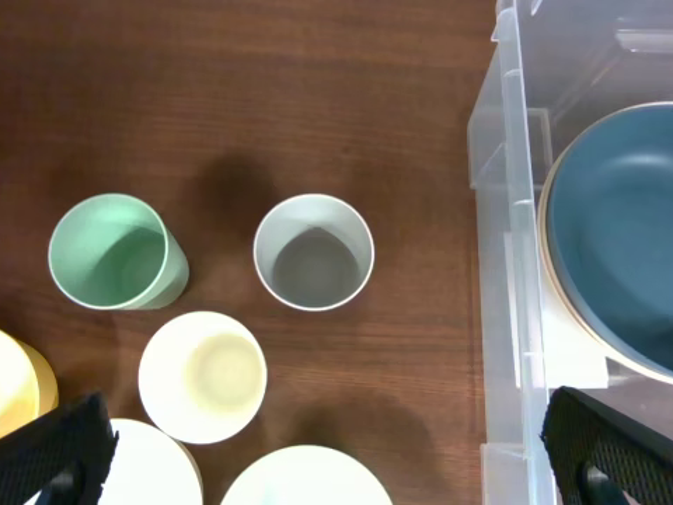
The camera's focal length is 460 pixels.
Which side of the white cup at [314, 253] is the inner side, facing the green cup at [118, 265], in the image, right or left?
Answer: left
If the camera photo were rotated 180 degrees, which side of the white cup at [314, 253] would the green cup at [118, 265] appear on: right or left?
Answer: right
